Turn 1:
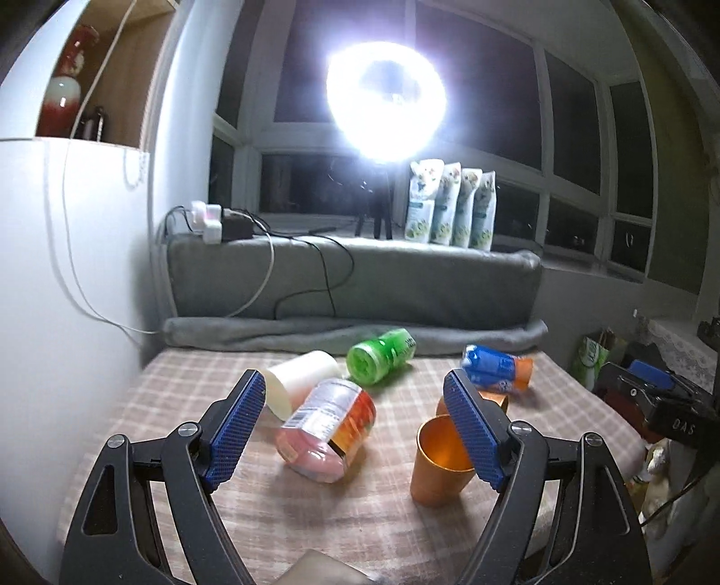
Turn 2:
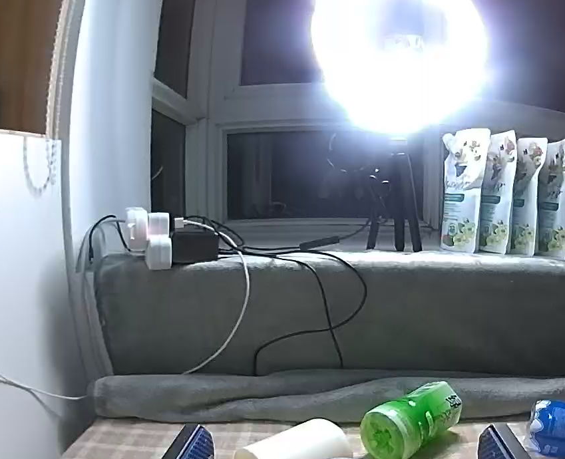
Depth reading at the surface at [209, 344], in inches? around 21.2 inches
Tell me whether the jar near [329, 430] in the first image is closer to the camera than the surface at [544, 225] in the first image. yes
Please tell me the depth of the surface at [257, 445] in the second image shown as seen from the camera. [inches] around 12.5 inches
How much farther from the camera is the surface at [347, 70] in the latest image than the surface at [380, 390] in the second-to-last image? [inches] 6.8 inches
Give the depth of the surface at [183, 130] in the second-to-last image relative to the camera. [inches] around 19.3 inches
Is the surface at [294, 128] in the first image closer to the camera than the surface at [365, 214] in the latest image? yes
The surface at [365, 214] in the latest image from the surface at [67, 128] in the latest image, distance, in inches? around 39.2 inches
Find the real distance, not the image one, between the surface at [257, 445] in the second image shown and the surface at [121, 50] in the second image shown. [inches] around 28.1 inches
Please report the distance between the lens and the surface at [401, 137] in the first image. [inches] around 21.1 inches
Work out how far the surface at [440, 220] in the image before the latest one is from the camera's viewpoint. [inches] around 27.4 inches
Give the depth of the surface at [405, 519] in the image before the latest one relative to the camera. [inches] around 8.2 inches
